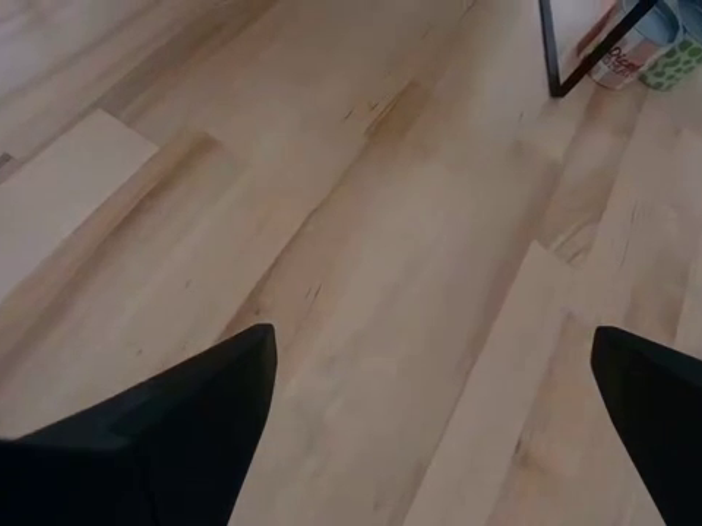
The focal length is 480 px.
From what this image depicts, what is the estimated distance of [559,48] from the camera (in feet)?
1.370

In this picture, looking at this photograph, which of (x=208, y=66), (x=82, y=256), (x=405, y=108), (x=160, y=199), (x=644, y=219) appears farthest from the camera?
(x=644, y=219)

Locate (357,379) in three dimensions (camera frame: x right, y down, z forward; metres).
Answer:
(0.004, 0.067, 0.272)

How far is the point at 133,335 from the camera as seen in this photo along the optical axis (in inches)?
9.92

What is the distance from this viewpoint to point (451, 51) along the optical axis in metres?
0.379

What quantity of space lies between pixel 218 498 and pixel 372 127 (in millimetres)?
288

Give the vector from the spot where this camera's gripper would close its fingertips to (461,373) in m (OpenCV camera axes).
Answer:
(0.047, 0.048, 0.180)

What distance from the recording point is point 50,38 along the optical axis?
296mm

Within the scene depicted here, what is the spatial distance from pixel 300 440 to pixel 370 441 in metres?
0.039

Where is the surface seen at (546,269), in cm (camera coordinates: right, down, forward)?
(14.2, 0.5, 33.0)

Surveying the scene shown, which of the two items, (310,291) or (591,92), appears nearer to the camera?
(310,291)

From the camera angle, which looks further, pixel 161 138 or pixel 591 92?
pixel 591 92

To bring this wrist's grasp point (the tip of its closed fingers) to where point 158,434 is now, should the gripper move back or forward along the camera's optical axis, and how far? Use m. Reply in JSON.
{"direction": "back", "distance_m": 0.043}

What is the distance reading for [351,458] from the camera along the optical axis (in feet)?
0.842

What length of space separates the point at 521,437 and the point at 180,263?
0.226m

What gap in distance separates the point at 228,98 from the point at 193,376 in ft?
0.884

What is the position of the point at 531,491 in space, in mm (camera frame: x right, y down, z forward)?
(109, 139, 274)

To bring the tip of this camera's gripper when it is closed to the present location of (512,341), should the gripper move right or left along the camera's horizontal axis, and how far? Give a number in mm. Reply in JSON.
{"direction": "right", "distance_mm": 86}

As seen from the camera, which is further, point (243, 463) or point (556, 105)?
point (556, 105)

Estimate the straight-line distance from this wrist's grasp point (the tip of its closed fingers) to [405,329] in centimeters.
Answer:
18.3

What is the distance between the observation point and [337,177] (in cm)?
31.3

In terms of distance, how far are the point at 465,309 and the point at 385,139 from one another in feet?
0.428

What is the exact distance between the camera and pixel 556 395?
0.980 ft

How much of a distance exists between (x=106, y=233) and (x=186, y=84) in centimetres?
10.9

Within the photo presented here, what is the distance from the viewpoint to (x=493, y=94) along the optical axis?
376 mm

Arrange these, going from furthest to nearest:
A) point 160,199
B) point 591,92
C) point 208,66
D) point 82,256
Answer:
point 591,92 → point 208,66 → point 160,199 → point 82,256

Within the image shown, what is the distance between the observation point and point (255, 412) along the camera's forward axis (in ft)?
0.313
